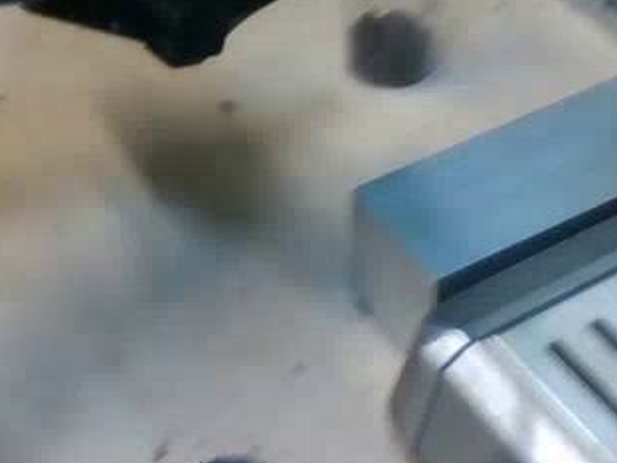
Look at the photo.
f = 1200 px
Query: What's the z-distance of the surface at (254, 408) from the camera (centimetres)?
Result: The surface at (254, 408) sits about 41.1 centimetres away.
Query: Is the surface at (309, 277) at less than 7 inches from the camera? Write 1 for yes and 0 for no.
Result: 0
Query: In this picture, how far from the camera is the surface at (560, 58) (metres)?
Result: About 0.544 metres from the camera.
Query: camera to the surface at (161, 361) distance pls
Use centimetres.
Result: Approximately 42.7 centimetres.
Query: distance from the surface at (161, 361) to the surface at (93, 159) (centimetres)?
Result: 11.6 centimetres
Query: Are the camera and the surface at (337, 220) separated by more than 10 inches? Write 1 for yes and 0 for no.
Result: 1
